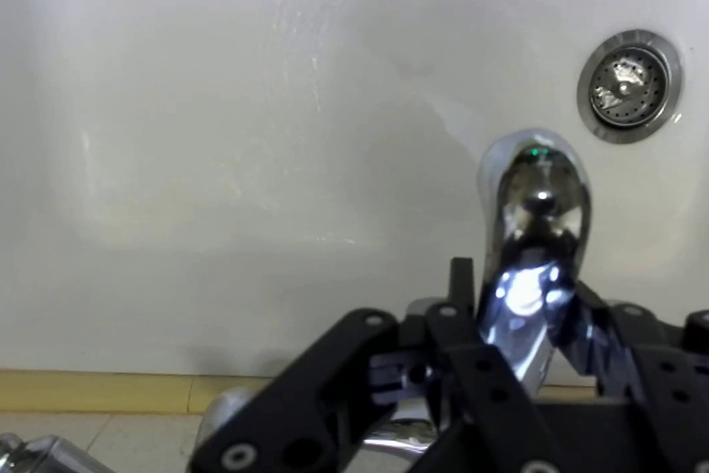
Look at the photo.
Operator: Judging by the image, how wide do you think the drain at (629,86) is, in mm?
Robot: 107 millimeters
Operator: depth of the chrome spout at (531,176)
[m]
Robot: 0.138 meters
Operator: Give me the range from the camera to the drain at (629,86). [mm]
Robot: 500 millimeters
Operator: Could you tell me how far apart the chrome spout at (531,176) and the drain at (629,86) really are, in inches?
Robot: 16.9 inches
